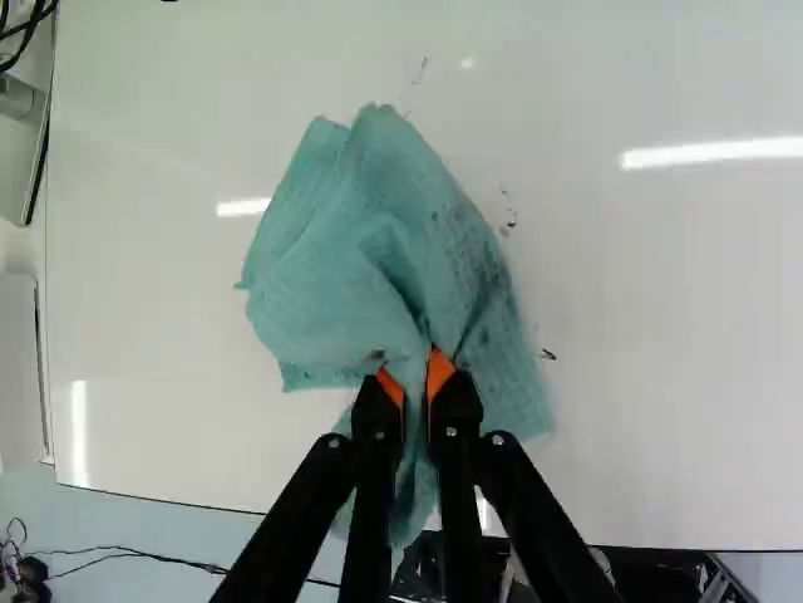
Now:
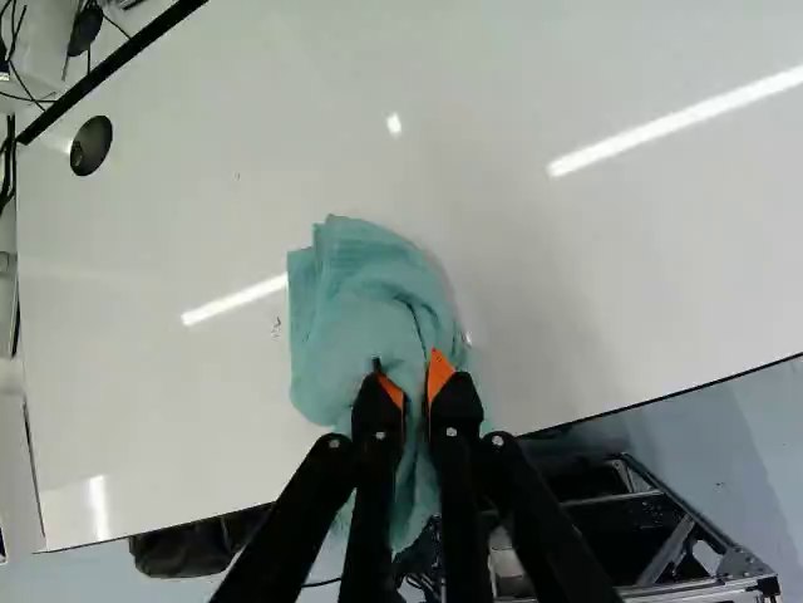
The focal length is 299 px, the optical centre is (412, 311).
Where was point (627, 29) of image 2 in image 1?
out of view
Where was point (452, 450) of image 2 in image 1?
on the gripper
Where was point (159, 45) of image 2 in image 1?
out of view
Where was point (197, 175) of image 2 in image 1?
[355, 40]
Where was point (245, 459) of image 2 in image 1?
hidden
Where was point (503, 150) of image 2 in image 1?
out of view
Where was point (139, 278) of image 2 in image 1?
[235, 174]
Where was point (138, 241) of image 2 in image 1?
[240, 119]
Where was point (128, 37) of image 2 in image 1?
out of view
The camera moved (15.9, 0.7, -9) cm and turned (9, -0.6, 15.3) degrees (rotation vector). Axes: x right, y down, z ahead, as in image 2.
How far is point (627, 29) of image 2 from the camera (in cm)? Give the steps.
Match in image 1: out of view, so can't triangulate
Depth by eye ≈ 23.8 cm
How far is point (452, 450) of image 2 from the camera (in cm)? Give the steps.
Match in image 1: it moves with the camera, so can't triangulate
Depth by eye ≈ 11.9 cm
